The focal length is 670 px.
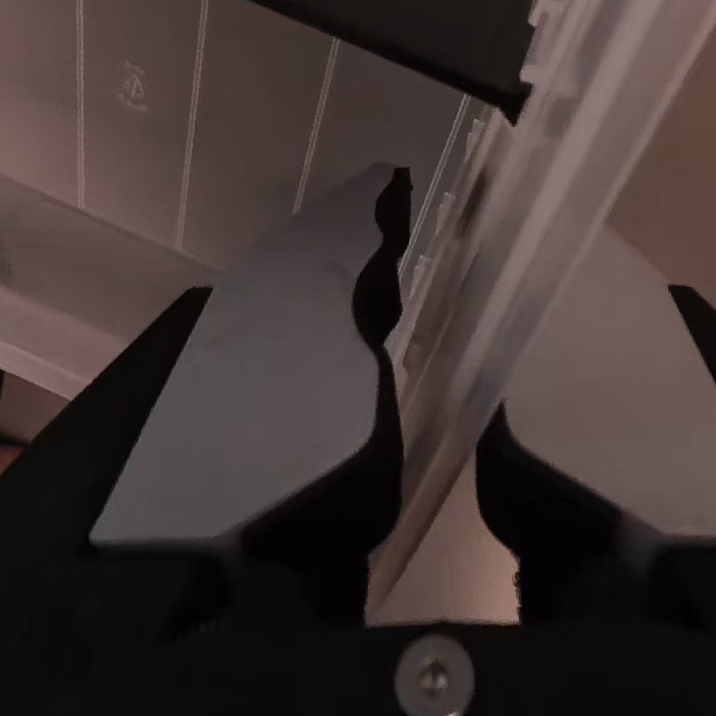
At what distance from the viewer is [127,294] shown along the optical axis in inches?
8.44

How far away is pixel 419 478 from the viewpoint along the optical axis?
0.10 meters

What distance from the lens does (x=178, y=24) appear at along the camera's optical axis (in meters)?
0.17

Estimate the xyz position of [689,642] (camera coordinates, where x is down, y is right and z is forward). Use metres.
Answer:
(0.021, 0.026, 0.055)

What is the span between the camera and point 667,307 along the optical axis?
87 mm

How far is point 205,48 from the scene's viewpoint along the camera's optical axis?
168 millimetres

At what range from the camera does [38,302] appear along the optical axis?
0.21m

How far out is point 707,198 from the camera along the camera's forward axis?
146 millimetres

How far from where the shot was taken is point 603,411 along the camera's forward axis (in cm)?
7.6

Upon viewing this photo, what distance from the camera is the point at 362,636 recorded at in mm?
59

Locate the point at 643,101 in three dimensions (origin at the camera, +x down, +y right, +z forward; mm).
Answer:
(-22, 24, 51)
